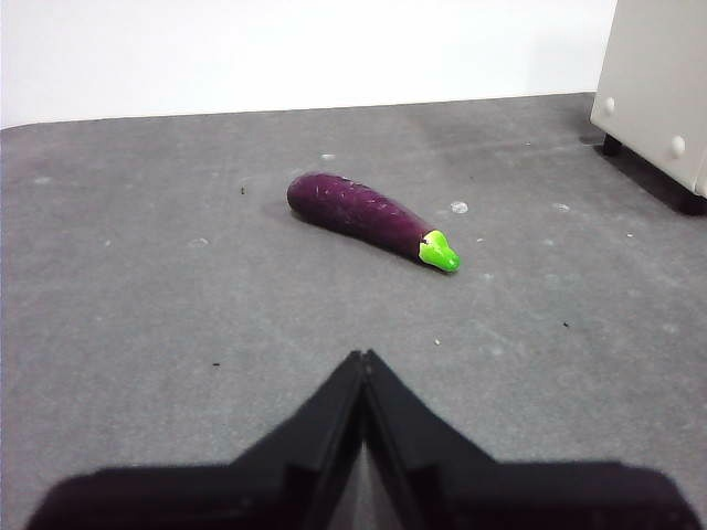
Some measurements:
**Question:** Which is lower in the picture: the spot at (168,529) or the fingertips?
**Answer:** the spot at (168,529)

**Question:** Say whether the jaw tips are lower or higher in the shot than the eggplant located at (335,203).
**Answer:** lower

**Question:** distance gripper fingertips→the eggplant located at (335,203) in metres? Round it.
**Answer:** 0.29 meters

